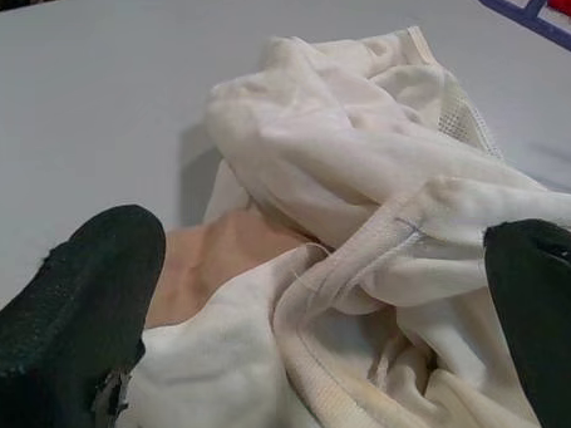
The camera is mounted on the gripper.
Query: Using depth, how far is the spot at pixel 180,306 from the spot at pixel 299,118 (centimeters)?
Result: 10
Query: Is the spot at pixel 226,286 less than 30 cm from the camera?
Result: Yes
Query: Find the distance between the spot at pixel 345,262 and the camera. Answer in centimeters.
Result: 16
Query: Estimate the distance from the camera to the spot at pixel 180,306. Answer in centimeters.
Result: 18
